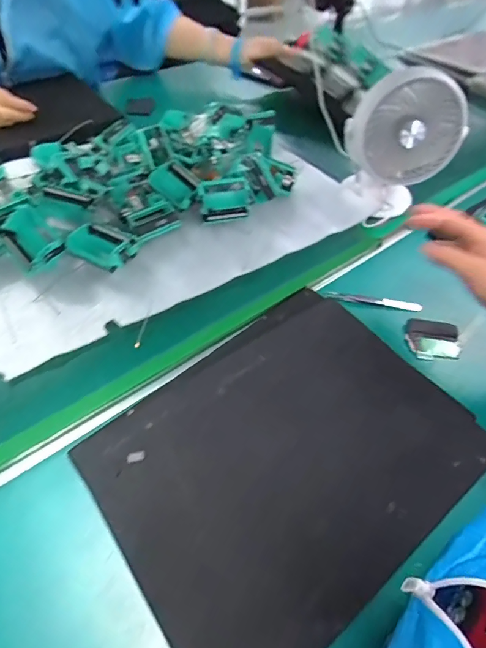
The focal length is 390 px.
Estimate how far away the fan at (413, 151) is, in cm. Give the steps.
Opposite edges: (453, 79), (353, 188)
Actual span across the line of sight ≈ 22.1 cm
Span in pixels = √((453 − 353)² + (188 − 79)²) = 148 px
Distance from the camera = focal length × actual span / span in pixels = 390 × 22.1 / 148 = 58.2 cm
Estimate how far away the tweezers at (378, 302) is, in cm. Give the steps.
Opposite edges: (323, 294), (422, 309)
Actual span across the line of sight ≈ 13.5 cm
Span in pixels = √((422 − 323)² + (309 − 294)²) = 100 px
Distance from the camera = focal length × actual span / span in pixels = 390 × 13.5 / 100 = 52.6 cm
